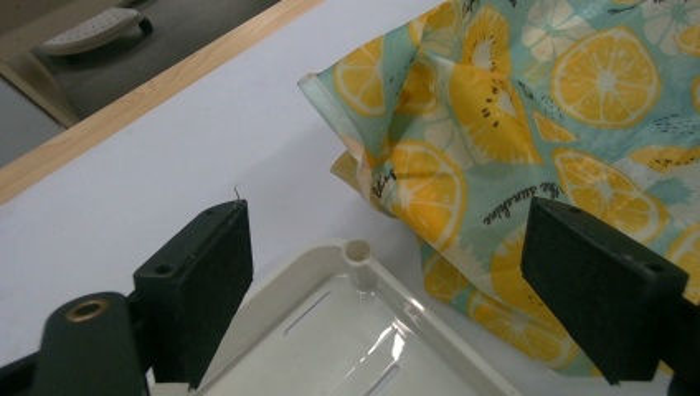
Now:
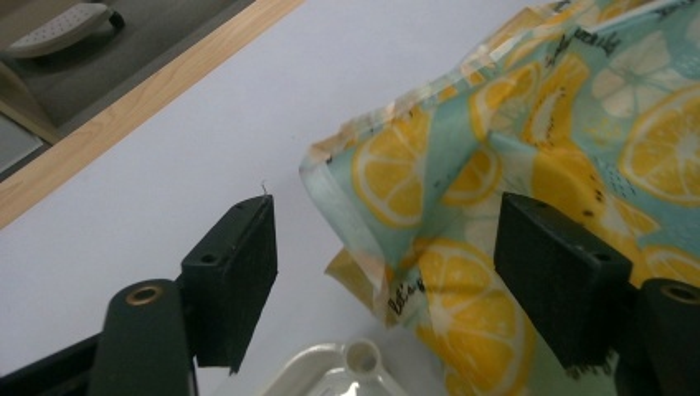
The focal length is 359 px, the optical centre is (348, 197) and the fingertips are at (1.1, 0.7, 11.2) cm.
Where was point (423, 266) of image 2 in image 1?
[394, 160]
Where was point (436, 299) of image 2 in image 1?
[403, 183]
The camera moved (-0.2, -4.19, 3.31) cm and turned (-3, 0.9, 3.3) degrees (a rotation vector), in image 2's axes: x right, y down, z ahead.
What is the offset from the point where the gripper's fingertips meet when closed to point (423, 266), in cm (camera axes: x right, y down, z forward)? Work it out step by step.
Same point in image 1: (394, 160)
Lens distortion: small
Without the rotation = (394, 160) rotated by (3, -0.9, -3.3) degrees = (386, 139)
Shift in y = 139 - 266 = -127 px
Pixels from centre = 139 - 197 = -58 px
Depth = (focal length · move down - pixels from centre · move ahead) / shift = (359 · (-4.19) - (-58) · 3.31) / (-127) = (-1504.21 - (-191.98)) / (-127) = -1312.23 / (-127) = 10.3 cm
Right of the camera = (x - centre x) · depth / focal length = (423 - 348) · 10.3 / 359 = 2.2 cm
Down from the camera = (y - centre y) · depth / focal length = (266 - 197) · 10.3 / 359 = 2.0 cm
Offset = (right, down, depth) - fingertips = (2.2, 2.0, 10.3) - (1.1, 0.7, 11.2) = (1.1, 1.3, -0.9) cm
Between the fingers? yes
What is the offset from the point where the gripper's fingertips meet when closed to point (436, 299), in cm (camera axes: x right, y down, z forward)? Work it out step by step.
Same point in image 1: (403, 183)
Lens distortion: small
Without the rotation = (403, 183) rotated by (3, -0.9, -3.3) degrees = (396, 161)
Shift in y = 161 - 299 = -138 px
Pixels from centre = 161 - 197 = -36 px
Depth = (focal length · move down - pixels from centre · move ahead) / shift = (359 · (-4.19) - (-36) · 3.31) / (-138) = (-1504.21 - (-119.16)) / (-138) = -1385.05 / (-138) = 10.0 cm
Right of the camera = (x - centre x) · depth / focal length = (436 - 348) · 10.0 / 359 = 2.5 cm
Down from the camera = (y - centre y) · depth / focal length = (299 - 197) · 10.0 / 359 = 2.8 cm
Offset = (right, down, depth) - fingertips = (2.5, 2.8, 10.0) - (1.1, 0.7, 11.2) = (1.4, 2.1, -1.2) cm
Between the fingers? maybe
